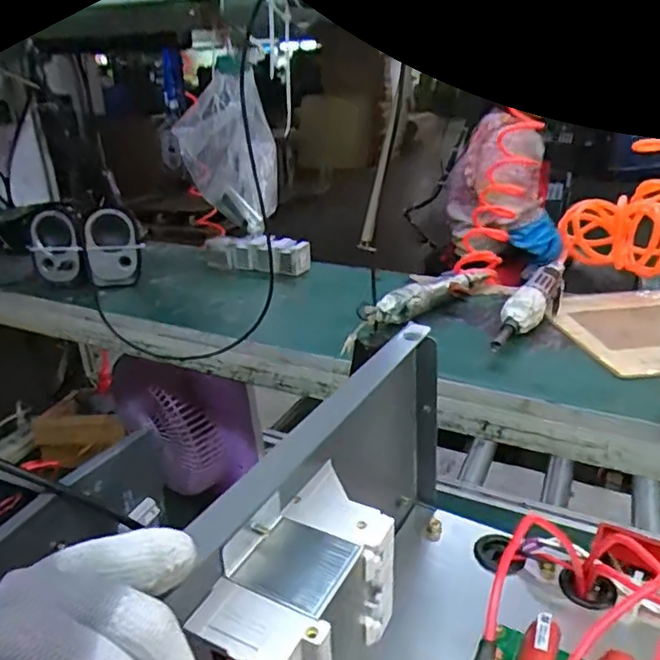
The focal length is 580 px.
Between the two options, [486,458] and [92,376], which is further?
[92,376]

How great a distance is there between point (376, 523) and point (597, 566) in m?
0.165

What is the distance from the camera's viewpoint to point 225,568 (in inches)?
7.99

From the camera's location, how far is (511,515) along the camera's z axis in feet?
3.254

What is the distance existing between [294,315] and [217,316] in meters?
0.156

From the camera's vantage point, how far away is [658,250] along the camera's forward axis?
745 mm

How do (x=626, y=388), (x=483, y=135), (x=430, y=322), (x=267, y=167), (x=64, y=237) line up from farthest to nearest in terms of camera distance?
(x=483, y=135) > (x=267, y=167) > (x=64, y=237) > (x=430, y=322) > (x=626, y=388)

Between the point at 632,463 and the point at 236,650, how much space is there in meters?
0.474

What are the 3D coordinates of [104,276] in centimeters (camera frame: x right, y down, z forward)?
(-33.2, -7.8, 85.6)

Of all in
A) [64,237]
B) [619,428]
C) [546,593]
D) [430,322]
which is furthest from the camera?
[64,237]

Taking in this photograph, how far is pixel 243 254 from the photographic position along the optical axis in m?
0.908

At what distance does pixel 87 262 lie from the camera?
2.742 feet

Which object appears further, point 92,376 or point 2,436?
point 92,376

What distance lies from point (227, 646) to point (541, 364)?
514 mm

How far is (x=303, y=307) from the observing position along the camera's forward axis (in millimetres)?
935

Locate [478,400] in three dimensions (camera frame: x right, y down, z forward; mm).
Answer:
(146, 70, 571)

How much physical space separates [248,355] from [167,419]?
0.827 ft

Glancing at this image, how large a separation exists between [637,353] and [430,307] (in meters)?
0.235

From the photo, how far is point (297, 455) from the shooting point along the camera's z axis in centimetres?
21.9

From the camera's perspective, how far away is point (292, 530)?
0.235m

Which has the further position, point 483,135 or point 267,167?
point 483,135

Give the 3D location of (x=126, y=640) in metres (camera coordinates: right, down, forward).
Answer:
(-0.046, 0.071, 0.133)

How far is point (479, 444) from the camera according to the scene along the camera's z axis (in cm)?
118.4
